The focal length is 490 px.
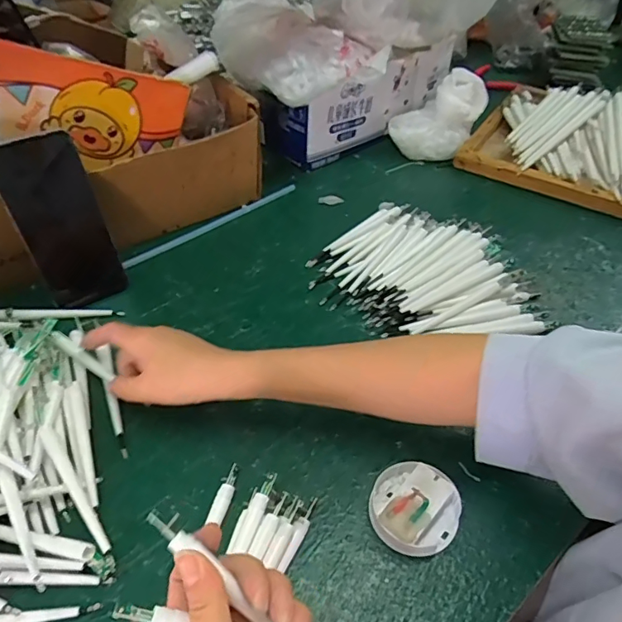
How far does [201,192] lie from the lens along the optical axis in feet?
1.939

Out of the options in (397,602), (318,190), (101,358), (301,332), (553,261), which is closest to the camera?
(397,602)

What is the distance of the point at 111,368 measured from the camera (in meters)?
0.441

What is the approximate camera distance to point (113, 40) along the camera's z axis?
2.022 ft

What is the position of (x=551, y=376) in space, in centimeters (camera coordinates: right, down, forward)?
(14.8, 4.1, 29.8)

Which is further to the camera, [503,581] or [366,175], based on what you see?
[366,175]

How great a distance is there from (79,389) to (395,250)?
35.3 centimetres

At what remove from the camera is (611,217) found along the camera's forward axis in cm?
63.9

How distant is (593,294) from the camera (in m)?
0.541

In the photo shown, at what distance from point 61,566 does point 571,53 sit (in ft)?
3.375

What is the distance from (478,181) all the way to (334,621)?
0.606 metres

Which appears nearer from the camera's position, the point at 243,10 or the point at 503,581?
the point at 503,581

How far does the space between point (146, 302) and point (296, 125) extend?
12.76 inches

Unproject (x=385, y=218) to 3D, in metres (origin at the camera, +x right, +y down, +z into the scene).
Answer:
(0.092, -0.112, 0.612)

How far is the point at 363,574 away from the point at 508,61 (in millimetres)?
985

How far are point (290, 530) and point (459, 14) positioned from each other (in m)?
0.658

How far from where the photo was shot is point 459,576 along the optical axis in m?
0.332

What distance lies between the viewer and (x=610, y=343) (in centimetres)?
30.5

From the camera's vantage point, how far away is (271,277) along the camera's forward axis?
1.829 ft

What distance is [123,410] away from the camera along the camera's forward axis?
420 millimetres

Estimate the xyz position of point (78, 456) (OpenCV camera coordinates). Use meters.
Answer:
(-0.178, 0.112, 0.375)

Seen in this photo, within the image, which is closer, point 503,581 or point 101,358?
point 503,581

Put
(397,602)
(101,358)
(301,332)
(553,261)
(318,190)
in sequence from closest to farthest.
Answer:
(397,602)
(101,358)
(301,332)
(553,261)
(318,190)
